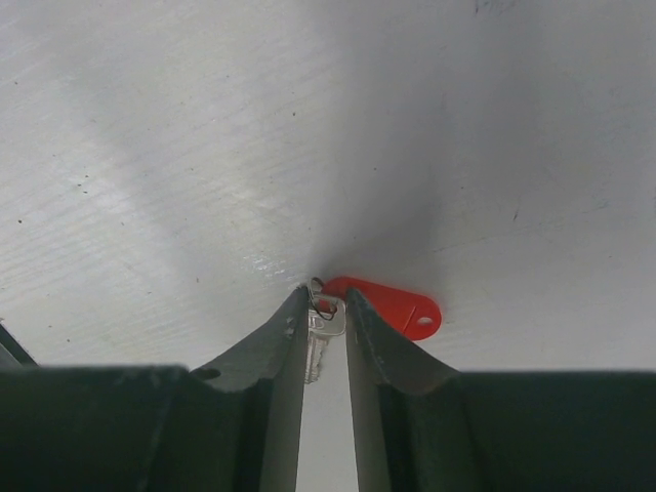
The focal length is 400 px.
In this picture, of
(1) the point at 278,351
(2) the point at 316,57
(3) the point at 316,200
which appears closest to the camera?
(1) the point at 278,351

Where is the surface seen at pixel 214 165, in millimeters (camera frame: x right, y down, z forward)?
(-39, -30, 137)

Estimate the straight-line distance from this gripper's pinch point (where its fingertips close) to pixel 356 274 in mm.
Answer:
15

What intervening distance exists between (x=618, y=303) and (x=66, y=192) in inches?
8.27

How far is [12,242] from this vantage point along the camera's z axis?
0.528 ft

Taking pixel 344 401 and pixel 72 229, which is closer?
pixel 72 229

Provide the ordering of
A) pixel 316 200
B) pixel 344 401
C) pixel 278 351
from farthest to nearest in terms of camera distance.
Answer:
pixel 344 401 > pixel 316 200 > pixel 278 351

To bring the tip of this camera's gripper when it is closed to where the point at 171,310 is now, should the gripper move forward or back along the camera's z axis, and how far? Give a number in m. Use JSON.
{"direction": "forward", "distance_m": 0.019}

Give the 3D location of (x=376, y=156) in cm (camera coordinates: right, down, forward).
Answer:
(1.5, -3.1, 13.1)

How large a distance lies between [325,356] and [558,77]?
131 mm

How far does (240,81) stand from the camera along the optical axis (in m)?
0.12

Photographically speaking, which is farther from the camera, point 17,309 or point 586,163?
point 17,309

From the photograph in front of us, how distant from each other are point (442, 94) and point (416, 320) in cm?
8.2

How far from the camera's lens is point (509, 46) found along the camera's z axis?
113mm

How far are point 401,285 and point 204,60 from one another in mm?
102

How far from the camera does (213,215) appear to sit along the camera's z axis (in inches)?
5.75

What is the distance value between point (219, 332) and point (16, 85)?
11.3 centimetres

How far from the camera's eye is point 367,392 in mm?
73

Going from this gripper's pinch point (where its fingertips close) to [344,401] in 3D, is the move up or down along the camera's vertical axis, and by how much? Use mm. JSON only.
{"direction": "down", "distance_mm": 52}

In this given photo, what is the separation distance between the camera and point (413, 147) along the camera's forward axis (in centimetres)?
12.8

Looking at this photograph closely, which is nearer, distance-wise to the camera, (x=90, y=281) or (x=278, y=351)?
(x=278, y=351)

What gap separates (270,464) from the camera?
6.5 cm

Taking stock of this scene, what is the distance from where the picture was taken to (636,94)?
0.378 feet

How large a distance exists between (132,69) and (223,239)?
6.3 centimetres

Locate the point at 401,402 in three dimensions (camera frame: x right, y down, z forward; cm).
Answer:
(0.8, 1.6, 4.3)

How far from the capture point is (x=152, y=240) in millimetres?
154

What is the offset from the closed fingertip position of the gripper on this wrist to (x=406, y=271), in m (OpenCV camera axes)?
(0.030, -0.010, 0.000)
